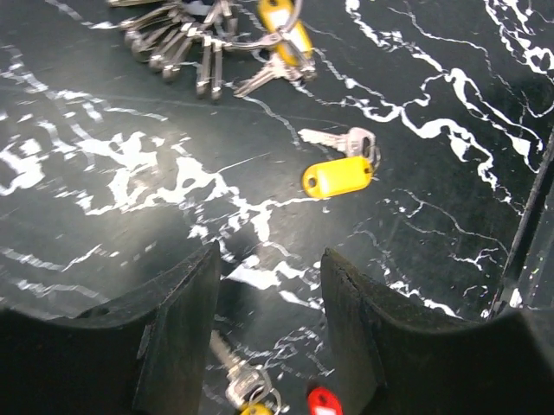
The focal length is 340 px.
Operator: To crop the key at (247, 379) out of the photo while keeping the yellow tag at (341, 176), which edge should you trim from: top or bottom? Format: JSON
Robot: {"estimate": "bottom"}
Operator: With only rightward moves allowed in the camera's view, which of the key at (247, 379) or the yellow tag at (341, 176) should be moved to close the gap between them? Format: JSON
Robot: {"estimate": "the key"}
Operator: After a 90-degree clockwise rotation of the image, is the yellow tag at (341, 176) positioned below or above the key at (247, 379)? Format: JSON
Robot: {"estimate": "below"}
